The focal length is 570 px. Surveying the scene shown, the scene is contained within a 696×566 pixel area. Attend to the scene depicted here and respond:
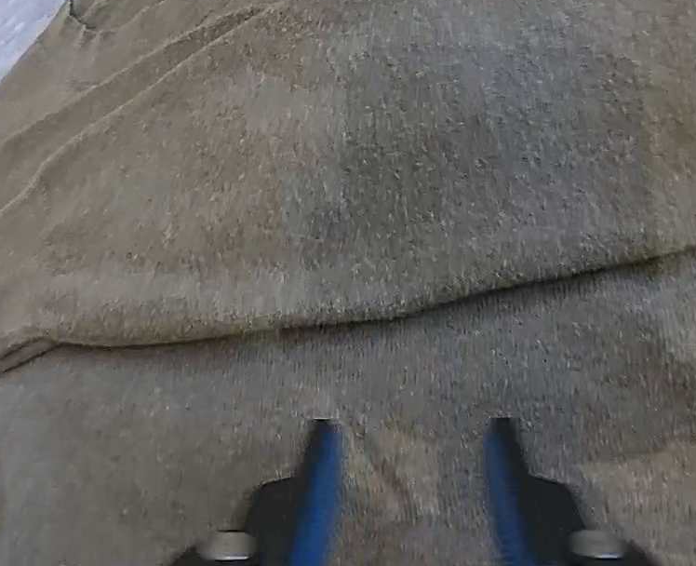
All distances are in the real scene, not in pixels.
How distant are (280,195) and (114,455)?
0.399 feet

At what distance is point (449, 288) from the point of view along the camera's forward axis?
166 mm

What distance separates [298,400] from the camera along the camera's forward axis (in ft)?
0.598

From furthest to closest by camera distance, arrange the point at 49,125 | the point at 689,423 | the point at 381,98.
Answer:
the point at 49,125
the point at 381,98
the point at 689,423

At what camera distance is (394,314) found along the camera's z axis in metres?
0.174

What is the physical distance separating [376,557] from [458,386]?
0.060 meters

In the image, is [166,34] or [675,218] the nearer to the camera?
[675,218]

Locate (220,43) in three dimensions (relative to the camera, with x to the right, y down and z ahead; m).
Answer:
(-0.057, -0.102, 0.228)

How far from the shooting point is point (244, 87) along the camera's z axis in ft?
0.707

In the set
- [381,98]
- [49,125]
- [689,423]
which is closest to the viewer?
[689,423]

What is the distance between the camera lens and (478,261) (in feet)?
0.535

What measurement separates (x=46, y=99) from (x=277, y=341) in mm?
220

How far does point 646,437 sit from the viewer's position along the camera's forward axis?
13.8 cm

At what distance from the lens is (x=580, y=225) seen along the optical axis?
152 mm

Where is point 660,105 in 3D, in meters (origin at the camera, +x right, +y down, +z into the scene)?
(0.093, -0.055, 0.150)

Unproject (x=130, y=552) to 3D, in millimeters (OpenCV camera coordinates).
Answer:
(-87, 104, 196)

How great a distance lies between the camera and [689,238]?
14.0 centimetres

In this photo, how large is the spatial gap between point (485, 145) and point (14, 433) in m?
0.252

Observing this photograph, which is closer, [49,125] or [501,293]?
[501,293]

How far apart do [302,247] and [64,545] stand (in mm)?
169

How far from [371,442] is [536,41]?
5.55 inches

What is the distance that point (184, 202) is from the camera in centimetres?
22.0

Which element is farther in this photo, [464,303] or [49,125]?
[49,125]
